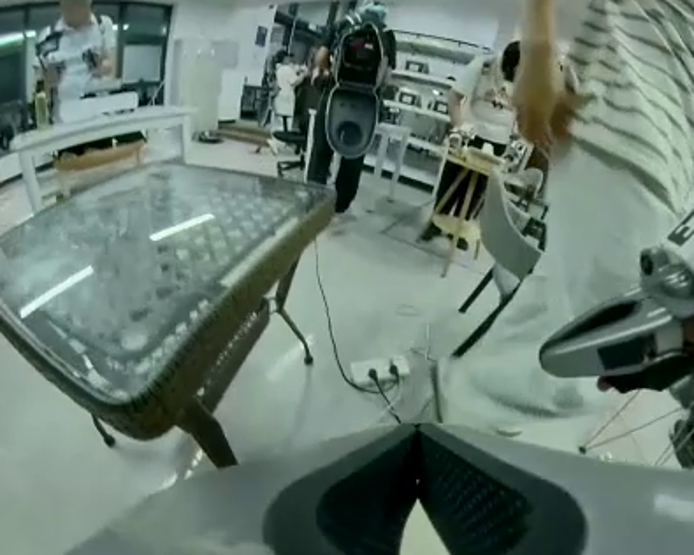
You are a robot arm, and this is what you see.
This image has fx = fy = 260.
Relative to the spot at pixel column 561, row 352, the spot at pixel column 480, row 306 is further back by 1253 mm.
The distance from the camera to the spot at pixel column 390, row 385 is 936 mm.
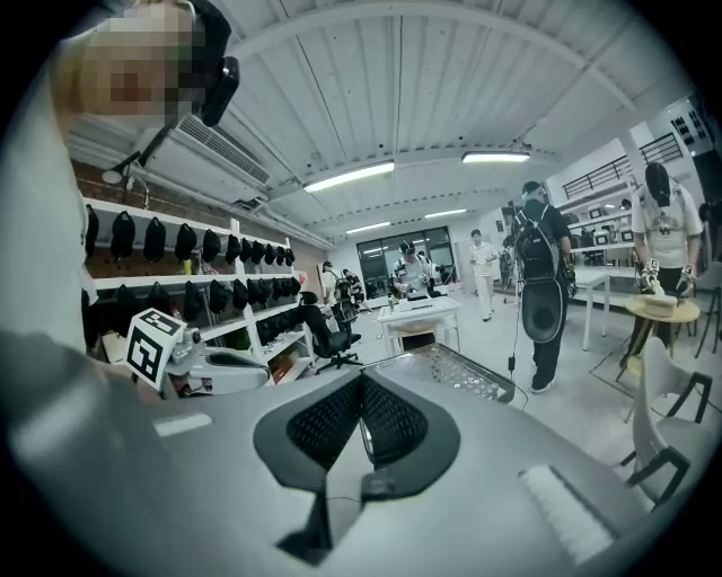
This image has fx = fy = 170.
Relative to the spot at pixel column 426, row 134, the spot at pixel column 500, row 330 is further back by 456 mm.
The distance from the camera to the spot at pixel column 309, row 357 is 2407 mm.
